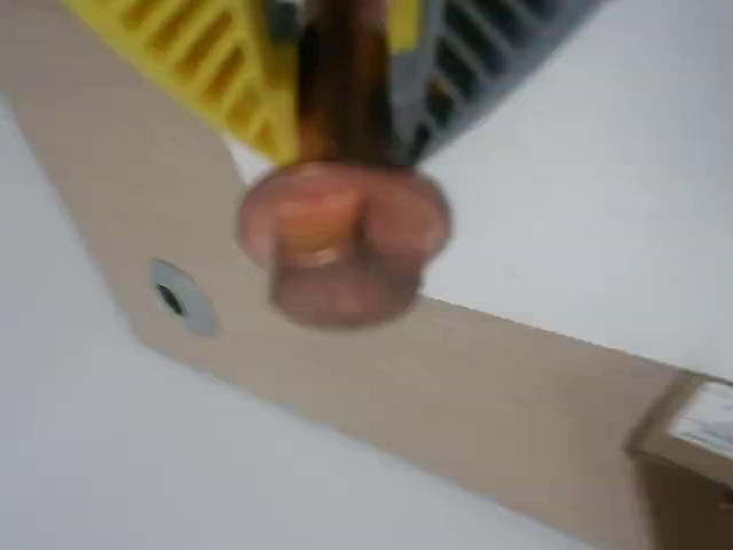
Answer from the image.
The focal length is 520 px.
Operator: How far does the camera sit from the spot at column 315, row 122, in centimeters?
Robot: Somewhere near 8.9 cm.
